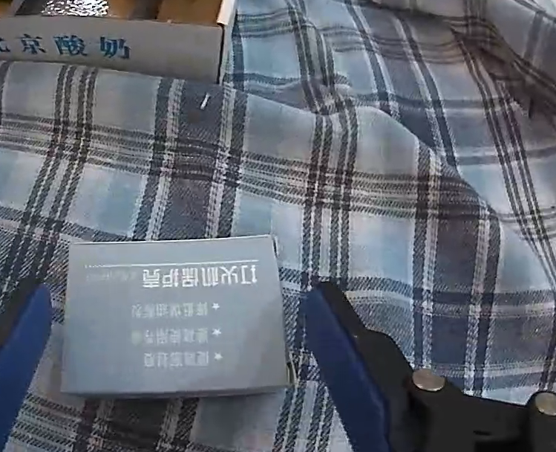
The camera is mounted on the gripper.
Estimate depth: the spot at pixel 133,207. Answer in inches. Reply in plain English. The spot at pixel 133,207 sits 6.2 inches from the camera.
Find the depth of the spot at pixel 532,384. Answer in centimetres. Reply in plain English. The spot at pixel 532,384 is at a depth of 14.7 centimetres.
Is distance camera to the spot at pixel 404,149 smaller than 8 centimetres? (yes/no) no
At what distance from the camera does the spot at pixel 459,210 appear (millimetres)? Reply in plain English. The spot at pixel 459,210 appears at a camera distance of 161 millimetres.
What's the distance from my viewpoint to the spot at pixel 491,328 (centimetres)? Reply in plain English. Along the camera's viewing axis, the spot at pixel 491,328 is 15.5 centimetres out.
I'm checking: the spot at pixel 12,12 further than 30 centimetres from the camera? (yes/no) no
